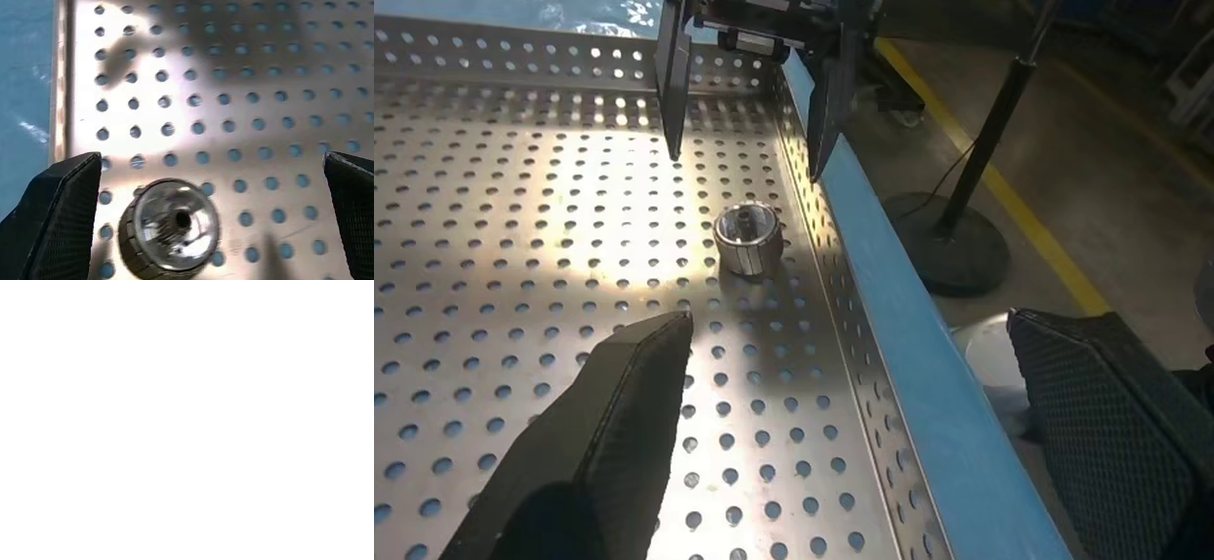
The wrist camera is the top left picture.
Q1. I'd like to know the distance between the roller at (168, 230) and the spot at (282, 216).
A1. 55 mm

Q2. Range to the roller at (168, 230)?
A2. 132 mm

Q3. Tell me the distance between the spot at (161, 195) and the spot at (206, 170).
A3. 34 mm

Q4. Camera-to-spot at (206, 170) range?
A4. 165 mm

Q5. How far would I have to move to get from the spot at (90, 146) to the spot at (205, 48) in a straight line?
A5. 76 mm

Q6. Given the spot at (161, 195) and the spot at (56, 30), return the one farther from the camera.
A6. the spot at (56, 30)

